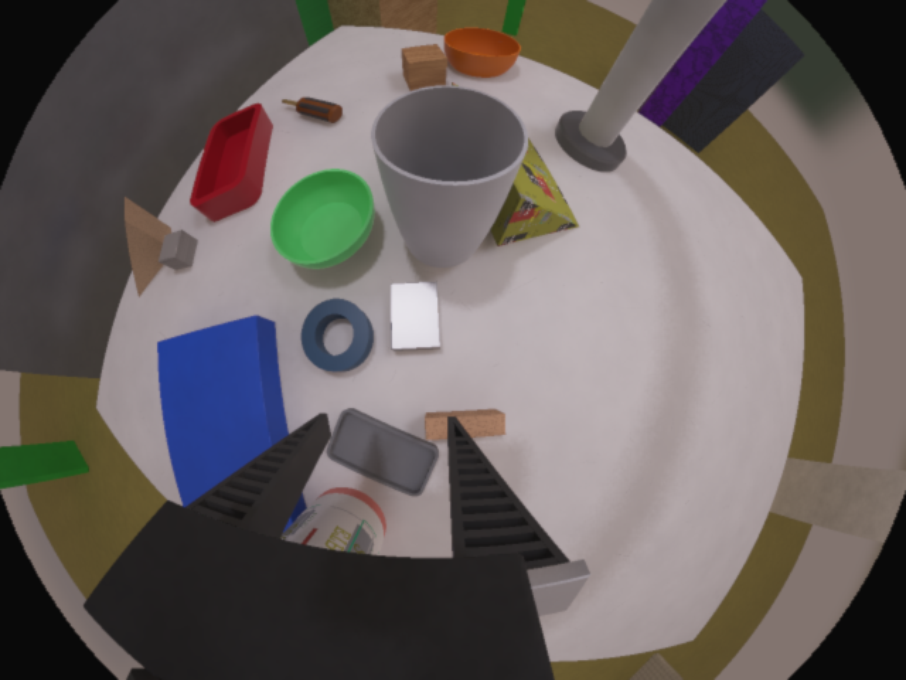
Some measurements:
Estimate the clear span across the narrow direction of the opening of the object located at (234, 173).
Roughly 6.0 cm.
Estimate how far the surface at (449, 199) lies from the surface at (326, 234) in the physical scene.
Roughly 15.2 cm.
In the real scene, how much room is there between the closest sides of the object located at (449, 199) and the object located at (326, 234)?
Roughly 1.7 cm.
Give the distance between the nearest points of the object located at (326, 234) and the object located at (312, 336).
Roughly 2.5 cm.
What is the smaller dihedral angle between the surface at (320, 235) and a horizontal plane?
Roughly 0°.
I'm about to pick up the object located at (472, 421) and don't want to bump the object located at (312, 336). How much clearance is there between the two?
Roughly 6.4 cm.
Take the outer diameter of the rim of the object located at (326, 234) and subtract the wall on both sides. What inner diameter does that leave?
Roughly 8.5 cm.
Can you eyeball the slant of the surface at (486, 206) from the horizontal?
Roughly 89°.
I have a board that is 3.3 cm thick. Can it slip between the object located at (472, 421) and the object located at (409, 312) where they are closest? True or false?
True.
